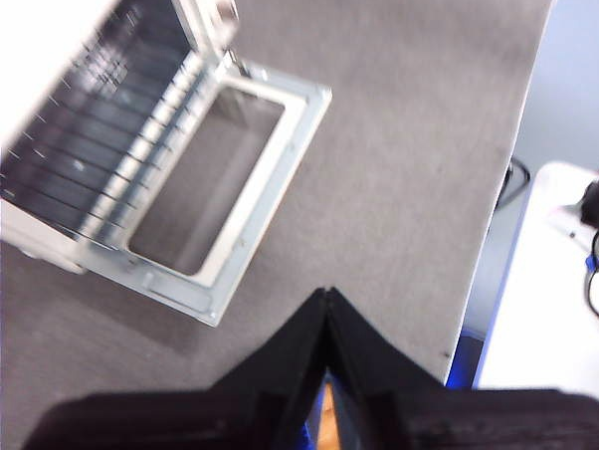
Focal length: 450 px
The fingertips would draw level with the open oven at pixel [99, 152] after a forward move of 33.8 centimeters.
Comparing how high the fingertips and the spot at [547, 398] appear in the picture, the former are higher.
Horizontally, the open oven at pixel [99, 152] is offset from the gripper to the left.
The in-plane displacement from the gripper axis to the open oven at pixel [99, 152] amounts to 22.5 centimeters left and 3.2 centimeters down.
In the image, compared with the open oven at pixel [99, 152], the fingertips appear lower.
